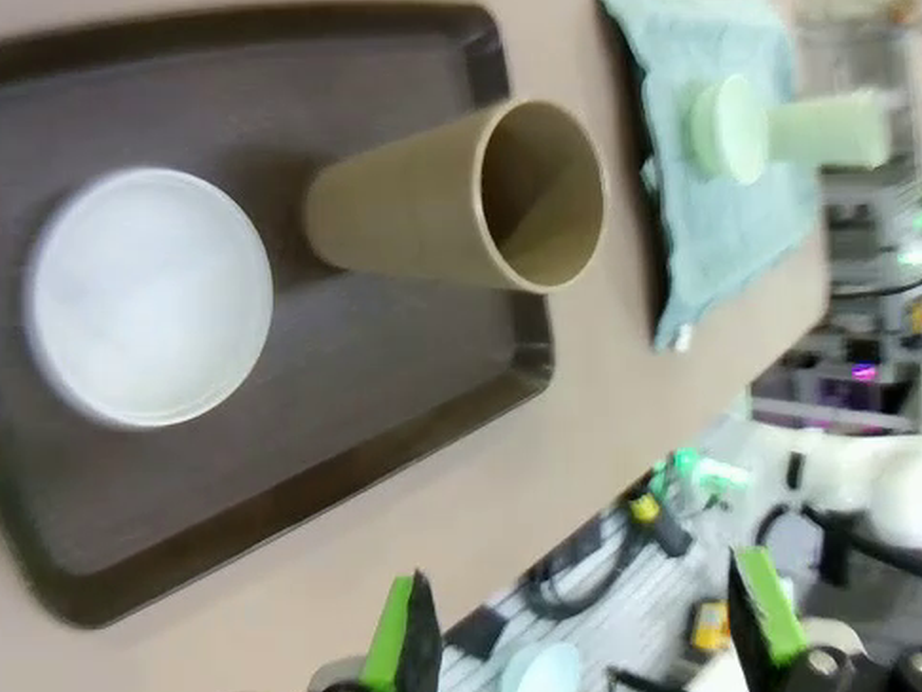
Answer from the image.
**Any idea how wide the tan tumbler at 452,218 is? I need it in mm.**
81 millimetres

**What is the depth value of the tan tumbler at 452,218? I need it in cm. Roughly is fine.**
29 centimetres

